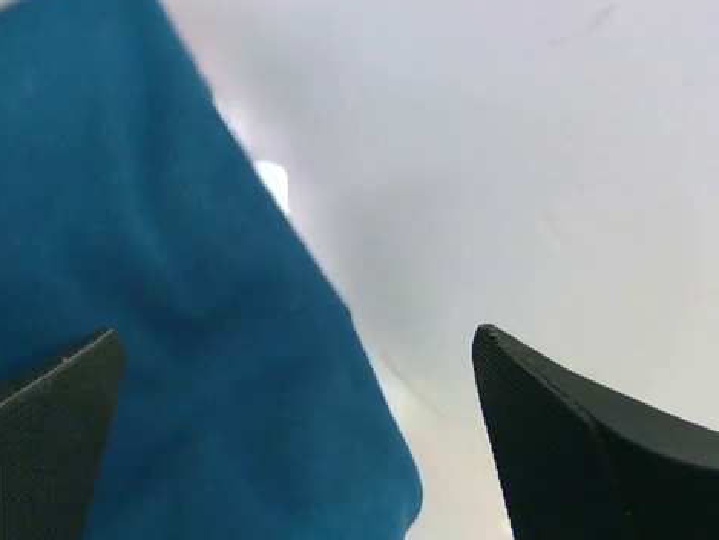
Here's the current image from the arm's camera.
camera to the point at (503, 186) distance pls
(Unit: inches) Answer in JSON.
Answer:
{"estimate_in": 7.8}
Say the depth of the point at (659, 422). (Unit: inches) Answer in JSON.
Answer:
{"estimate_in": 3.5}
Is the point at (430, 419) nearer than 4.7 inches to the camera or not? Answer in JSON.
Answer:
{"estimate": false}
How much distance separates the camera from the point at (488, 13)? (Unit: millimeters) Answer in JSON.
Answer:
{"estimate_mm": 171}
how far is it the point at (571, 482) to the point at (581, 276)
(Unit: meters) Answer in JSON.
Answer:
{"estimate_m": 0.117}
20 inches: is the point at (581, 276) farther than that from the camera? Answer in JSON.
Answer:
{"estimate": false}
